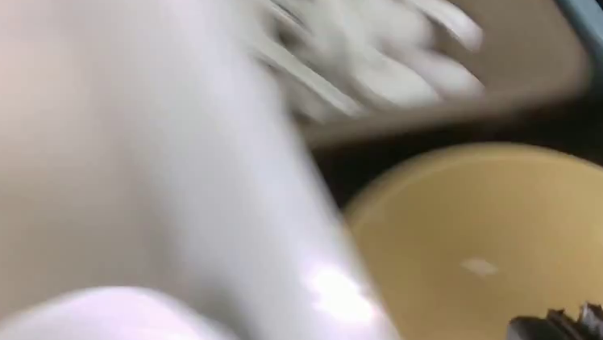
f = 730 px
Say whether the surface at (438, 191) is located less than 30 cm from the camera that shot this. Nope
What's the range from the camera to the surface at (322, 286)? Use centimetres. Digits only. 25.1
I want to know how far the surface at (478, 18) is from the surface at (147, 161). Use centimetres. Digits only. 23.5
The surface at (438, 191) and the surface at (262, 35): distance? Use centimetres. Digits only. 13.8
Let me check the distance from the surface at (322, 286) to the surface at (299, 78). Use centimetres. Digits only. 18.8
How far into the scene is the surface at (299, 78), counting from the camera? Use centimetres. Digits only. 41.5
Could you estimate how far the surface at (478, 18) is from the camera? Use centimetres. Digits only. 47.2
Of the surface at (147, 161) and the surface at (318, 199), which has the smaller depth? surface at (318, 199)
